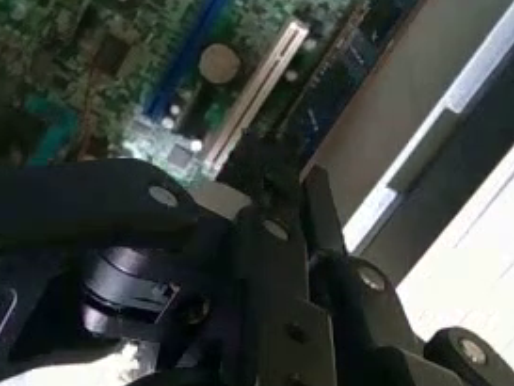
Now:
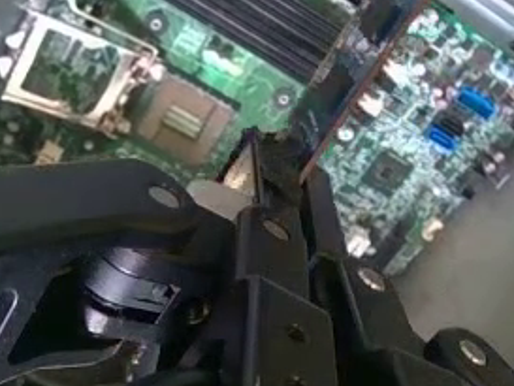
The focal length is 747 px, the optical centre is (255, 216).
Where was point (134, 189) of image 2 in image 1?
on the gripper
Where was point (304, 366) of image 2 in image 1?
on the gripper
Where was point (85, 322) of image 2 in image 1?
on the gripper
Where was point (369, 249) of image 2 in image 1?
[310, 46]
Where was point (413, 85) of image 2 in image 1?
out of view
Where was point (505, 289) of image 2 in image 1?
[460, 42]
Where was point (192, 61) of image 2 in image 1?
out of view
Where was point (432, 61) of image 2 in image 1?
out of view
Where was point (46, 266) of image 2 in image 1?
on the gripper
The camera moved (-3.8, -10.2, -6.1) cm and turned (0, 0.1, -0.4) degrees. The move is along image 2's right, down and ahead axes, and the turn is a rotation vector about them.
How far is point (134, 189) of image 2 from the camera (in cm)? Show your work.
Same point in image 1: it moves with the camera, so can't triangulate
Depth by eye ≈ 10.9 cm
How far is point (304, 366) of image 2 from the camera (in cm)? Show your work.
Same point in image 1: it moves with the camera, so can't triangulate
Depth by eye ≈ 8.7 cm
